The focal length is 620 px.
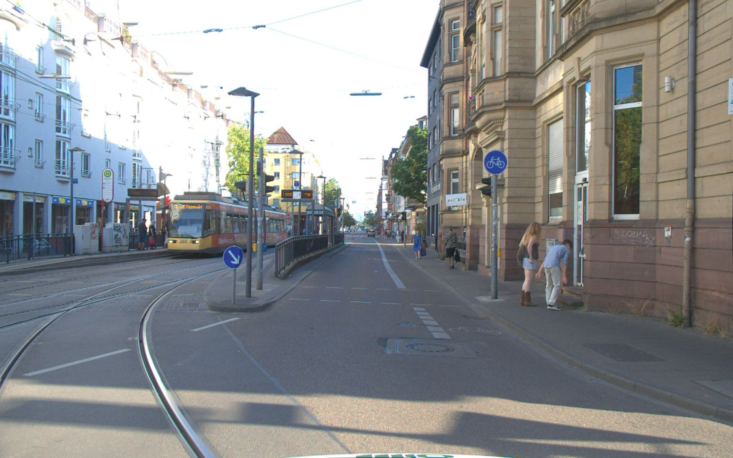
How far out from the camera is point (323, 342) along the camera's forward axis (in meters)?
7.93

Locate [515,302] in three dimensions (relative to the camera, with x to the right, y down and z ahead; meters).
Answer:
(3.26, 1.68, 14.03)

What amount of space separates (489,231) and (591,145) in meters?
10.1

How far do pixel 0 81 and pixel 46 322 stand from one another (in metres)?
30.8

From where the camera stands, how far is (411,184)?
63.1 metres

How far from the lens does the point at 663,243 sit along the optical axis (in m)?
11.2

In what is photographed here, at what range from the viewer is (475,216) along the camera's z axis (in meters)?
26.5

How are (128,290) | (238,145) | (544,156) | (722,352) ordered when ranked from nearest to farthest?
1. (722,352)
2. (128,290)
3. (544,156)
4. (238,145)

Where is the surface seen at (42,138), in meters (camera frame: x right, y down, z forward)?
(-20.43, -5.14, 38.12)

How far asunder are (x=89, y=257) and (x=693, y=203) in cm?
2229

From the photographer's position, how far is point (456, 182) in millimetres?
36610

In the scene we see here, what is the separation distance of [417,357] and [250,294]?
7200 millimetres

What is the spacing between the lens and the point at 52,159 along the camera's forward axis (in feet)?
129

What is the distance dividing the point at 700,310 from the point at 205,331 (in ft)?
25.6

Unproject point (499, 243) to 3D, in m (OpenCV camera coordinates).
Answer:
(4.25, 0.58, 20.64)

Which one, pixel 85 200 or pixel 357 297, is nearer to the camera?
pixel 357 297

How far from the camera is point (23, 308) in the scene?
10092 millimetres

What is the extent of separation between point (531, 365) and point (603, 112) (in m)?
6.95

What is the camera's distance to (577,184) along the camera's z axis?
14.0 meters

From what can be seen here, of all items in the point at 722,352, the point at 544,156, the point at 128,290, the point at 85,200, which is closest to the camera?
the point at 722,352

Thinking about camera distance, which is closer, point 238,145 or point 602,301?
point 602,301

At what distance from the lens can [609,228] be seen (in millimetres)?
11671

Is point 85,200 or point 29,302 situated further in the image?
point 85,200
